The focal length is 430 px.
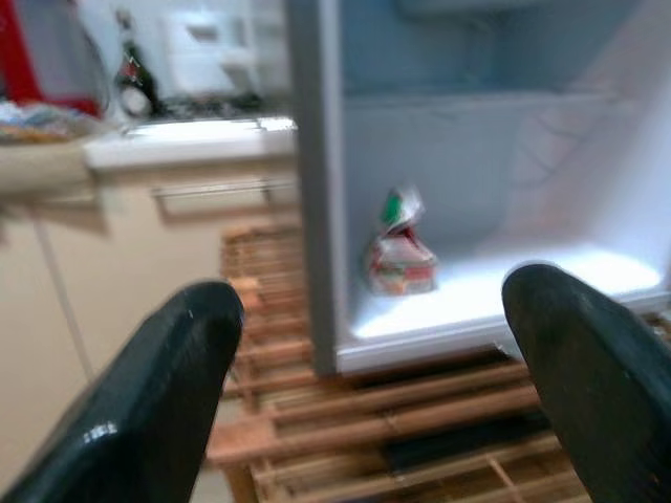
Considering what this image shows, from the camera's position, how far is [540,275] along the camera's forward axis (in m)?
0.090

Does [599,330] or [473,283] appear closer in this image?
[599,330]

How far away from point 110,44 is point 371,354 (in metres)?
1.035

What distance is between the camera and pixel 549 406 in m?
0.086

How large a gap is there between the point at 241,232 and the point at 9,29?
2.194 feet

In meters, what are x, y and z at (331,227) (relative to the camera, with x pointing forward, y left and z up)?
(0.319, 0.005, 0.018)

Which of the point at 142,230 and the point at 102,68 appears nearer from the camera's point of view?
the point at 142,230

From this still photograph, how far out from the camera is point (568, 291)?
0.080 meters

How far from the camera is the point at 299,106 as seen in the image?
0.900 feet

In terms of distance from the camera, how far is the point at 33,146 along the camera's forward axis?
25.63 inches

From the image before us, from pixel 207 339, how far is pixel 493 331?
0.379 meters

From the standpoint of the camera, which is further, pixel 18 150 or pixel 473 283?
pixel 18 150

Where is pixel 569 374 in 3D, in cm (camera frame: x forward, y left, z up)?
(7.7, -4.2, -2.2)

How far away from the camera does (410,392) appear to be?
1.271ft

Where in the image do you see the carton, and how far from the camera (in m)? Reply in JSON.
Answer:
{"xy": [401, 253], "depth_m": 0.414}

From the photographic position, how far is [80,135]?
0.725 metres

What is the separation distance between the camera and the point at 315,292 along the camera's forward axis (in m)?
0.342
